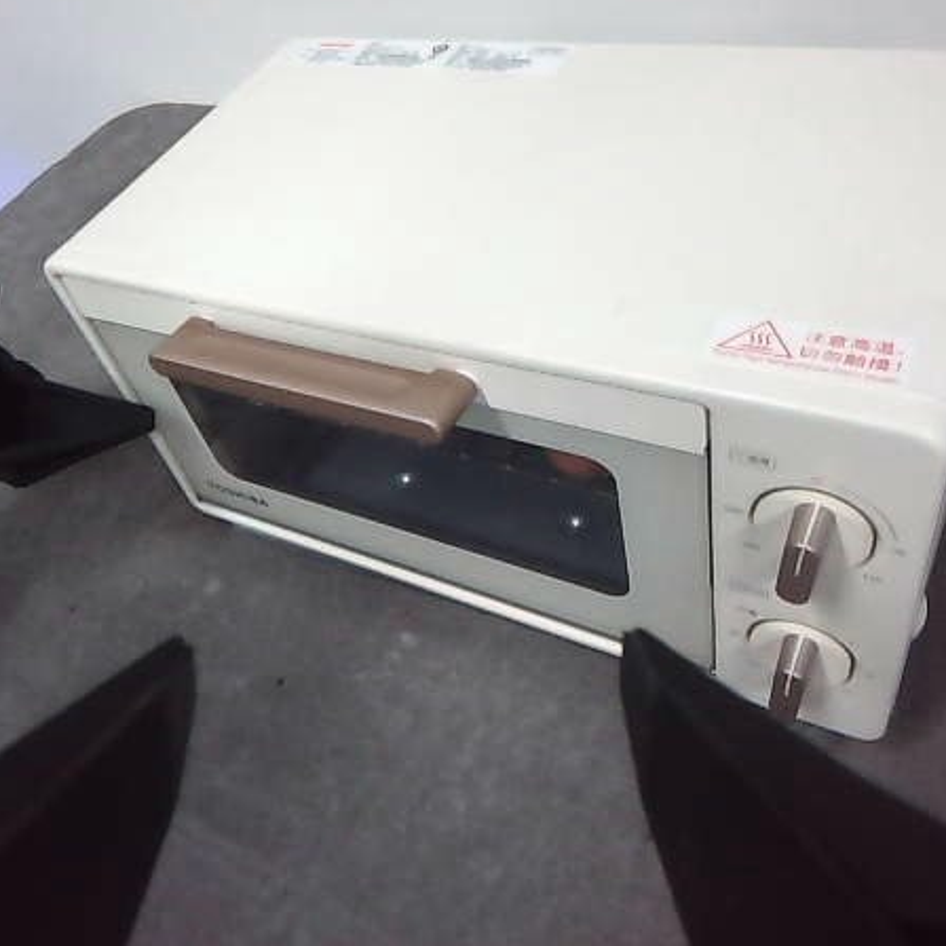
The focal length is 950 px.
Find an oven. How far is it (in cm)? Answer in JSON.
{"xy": [558, 186], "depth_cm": 36.9}
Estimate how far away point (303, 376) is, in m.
0.346
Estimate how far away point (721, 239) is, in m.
0.325
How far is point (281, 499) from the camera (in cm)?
49.5
